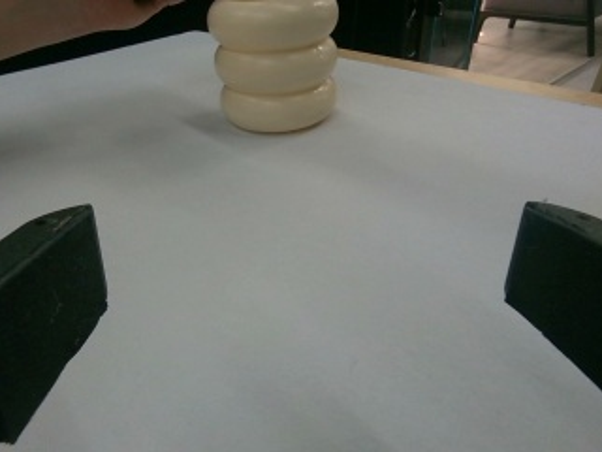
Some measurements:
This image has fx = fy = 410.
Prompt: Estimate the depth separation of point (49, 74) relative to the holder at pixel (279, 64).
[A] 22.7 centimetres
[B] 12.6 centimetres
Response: [A]

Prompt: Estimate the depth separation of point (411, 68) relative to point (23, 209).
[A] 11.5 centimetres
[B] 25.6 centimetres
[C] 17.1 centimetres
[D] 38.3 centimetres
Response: [B]

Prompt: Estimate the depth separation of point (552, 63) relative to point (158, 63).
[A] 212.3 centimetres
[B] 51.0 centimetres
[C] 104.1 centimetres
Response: [A]

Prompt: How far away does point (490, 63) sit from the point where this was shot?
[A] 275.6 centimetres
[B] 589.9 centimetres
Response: [A]

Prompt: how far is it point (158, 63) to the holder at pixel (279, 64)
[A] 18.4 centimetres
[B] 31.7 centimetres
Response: [B]

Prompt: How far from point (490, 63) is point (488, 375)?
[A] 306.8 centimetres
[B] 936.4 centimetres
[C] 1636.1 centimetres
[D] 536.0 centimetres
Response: [A]

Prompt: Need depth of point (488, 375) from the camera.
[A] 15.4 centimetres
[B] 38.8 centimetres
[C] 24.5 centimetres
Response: [A]

